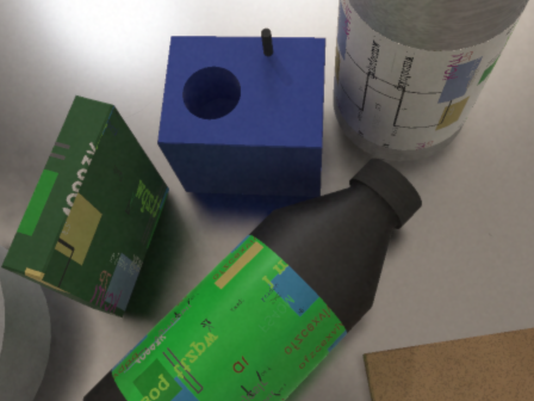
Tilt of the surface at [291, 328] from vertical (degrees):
61
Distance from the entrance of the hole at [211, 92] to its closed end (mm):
30
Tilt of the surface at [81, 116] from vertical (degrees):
90
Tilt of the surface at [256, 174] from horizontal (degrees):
90
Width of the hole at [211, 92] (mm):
24
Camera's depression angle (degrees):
72
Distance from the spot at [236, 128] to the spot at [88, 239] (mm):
72
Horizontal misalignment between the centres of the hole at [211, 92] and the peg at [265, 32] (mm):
30
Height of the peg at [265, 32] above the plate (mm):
15
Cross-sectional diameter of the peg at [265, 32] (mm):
4
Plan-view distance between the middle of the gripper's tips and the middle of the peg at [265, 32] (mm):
146
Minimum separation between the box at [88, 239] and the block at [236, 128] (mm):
8
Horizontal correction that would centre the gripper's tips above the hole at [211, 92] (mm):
132
